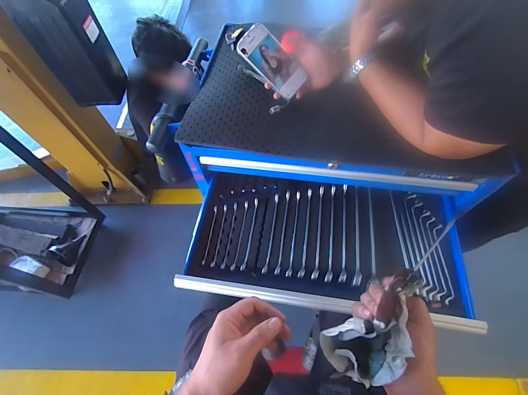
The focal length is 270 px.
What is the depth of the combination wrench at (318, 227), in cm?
63.6
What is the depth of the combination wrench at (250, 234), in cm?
64.5
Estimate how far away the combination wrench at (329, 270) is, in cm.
63.3
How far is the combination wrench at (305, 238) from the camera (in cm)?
63.7
